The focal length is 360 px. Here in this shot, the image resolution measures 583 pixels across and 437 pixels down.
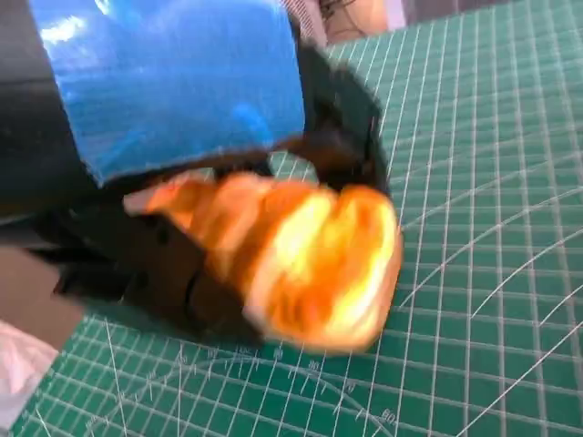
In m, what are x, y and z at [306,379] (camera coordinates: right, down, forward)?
(0.006, 0.058, 0.129)

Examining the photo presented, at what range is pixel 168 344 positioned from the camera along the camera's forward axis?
0.538ft

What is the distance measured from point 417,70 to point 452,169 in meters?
0.09

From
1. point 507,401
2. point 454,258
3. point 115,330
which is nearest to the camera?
point 507,401

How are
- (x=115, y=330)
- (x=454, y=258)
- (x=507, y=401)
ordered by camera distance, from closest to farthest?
(x=507, y=401), (x=454, y=258), (x=115, y=330)

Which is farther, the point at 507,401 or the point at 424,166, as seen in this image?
the point at 424,166

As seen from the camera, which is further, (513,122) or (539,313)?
(513,122)

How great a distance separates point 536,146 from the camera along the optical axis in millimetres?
153

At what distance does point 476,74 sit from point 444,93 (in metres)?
0.02

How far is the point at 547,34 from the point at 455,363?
19.3 centimetres

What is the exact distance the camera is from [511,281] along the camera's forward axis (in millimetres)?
122

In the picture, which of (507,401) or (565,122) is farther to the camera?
(565,122)

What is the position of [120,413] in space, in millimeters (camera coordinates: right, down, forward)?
(-72, 82, 151)

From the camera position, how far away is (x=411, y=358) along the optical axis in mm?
119

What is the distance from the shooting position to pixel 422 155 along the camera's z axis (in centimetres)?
17.6

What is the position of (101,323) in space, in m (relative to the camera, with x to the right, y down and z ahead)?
(-0.101, 0.055, 0.191)

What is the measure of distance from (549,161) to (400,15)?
1.17 m

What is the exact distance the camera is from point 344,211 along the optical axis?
111 millimetres

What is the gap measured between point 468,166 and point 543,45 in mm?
96

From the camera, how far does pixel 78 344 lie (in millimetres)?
187

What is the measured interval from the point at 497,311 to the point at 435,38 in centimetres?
19.8

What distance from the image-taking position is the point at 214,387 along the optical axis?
14.1 cm

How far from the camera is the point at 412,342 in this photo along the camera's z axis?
4.81 inches
